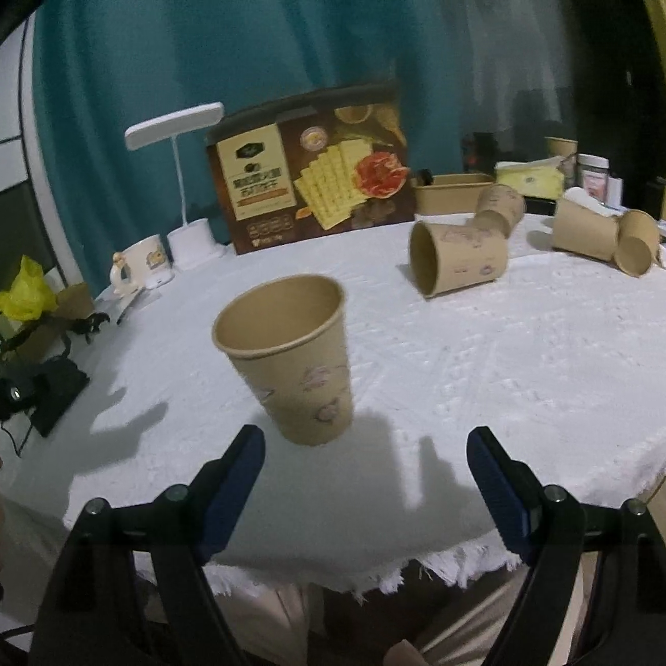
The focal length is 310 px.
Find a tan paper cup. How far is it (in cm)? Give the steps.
Position in the image: (281, 334)
Endpoints: (275, 280), (287, 438)
Size in pixels = sqrt((287 - 275)**2 + (438 - 280)**2) = 158 px
Physical size ~ 9.6 cm
Distance from the camera = focal length * physical size / size in pixels = 310 * 9.6 / 158 = 18.8 cm
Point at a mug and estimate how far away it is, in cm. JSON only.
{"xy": [147, 264], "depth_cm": 48.7}
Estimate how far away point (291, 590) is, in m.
0.117
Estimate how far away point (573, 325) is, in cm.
22.9
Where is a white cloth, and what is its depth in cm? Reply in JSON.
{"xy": [585, 366], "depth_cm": 19.1}
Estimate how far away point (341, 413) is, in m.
0.178
